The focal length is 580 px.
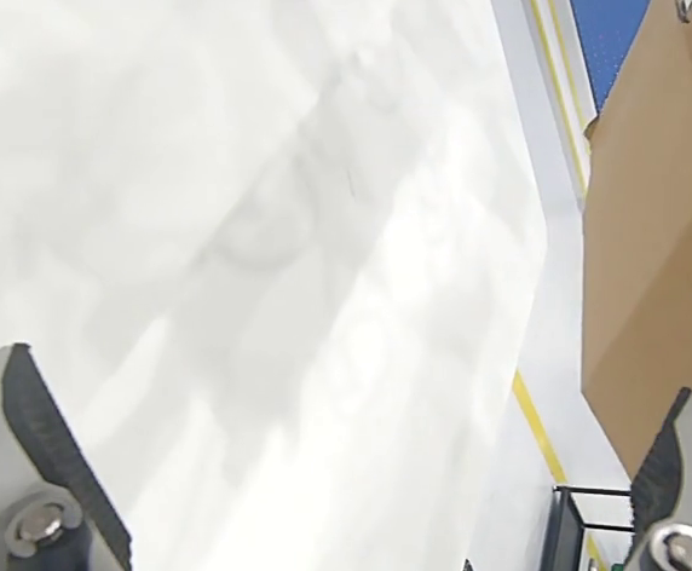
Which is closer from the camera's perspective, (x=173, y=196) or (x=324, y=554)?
(x=173, y=196)

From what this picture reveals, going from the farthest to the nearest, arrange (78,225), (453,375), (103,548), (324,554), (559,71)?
1. (559,71)
2. (453,375)
3. (324,554)
4. (78,225)
5. (103,548)

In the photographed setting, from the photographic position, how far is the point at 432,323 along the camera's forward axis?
0.429 meters

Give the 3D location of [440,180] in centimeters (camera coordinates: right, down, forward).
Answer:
(7.4, -8.1, 46.3)

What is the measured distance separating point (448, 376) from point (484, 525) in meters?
1.599

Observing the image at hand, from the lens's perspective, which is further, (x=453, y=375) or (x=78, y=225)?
(x=453, y=375)

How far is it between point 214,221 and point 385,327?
0.488ft

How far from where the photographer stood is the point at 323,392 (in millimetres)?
308

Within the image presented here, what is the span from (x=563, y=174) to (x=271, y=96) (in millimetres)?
2992

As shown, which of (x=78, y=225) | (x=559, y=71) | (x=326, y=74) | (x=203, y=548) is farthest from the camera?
(x=559, y=71)

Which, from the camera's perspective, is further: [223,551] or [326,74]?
[326,74]

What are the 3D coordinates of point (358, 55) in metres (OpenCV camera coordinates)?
(0.008, -0.139, 0.372)

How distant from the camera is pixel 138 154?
229 millimetres

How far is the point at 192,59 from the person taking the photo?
25.8 cm

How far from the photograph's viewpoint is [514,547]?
6.592ft

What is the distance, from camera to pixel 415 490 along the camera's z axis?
38.3 centimetres

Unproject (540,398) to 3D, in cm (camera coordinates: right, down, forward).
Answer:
(81.5, 47.0, 236.0)

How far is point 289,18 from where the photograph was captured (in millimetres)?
318

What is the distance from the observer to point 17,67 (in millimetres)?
194

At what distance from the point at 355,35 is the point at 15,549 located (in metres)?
0.354

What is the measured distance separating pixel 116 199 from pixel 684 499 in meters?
0.201

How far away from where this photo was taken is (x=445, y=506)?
0.423 meters

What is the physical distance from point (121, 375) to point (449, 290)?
0.300m
